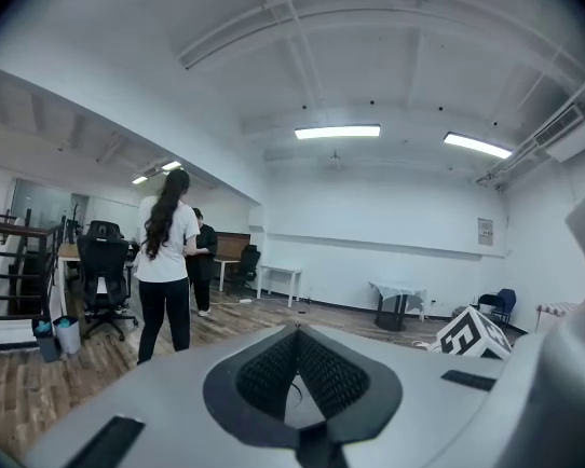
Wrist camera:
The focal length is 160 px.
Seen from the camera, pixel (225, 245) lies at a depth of 4.75 meters.
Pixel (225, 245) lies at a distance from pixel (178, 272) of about 3.87 meters.
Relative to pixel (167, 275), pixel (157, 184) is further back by 4.75 meters.
